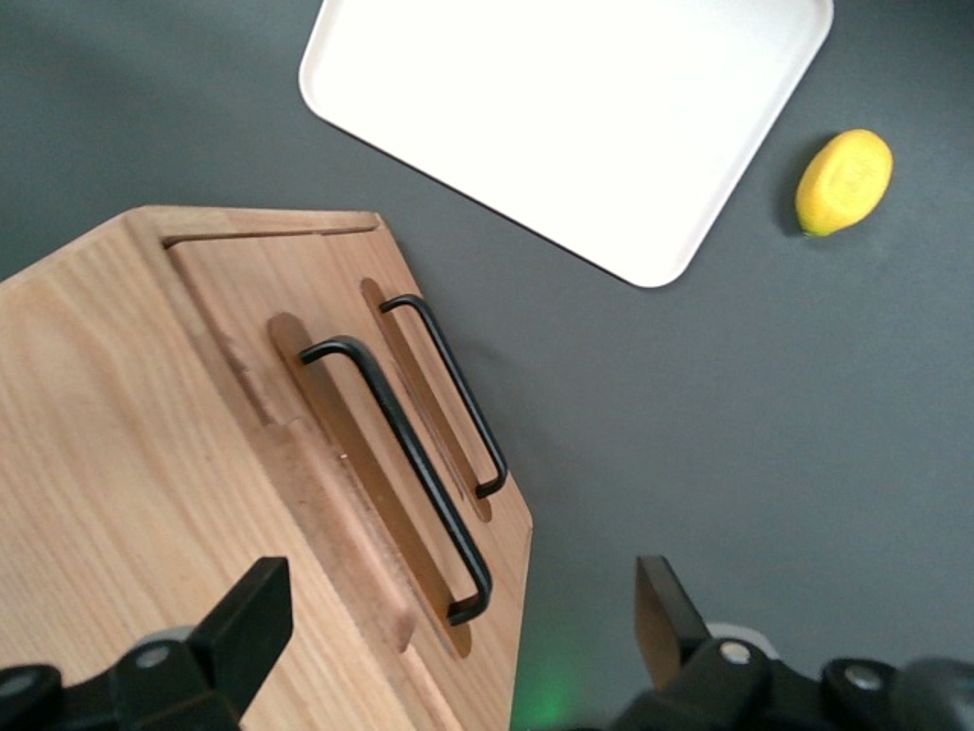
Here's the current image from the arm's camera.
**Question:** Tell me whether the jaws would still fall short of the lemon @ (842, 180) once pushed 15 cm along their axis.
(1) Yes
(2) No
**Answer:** 1

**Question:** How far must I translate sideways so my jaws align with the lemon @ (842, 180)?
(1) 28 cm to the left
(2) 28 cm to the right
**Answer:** 2

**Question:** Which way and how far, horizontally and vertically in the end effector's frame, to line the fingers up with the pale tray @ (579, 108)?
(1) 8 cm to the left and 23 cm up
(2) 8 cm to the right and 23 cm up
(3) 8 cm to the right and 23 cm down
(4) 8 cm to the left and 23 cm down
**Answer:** 2

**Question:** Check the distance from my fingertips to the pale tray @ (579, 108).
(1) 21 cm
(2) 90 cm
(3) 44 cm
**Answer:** 3

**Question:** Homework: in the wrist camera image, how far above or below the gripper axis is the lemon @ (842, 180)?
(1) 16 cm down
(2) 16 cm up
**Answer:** 2

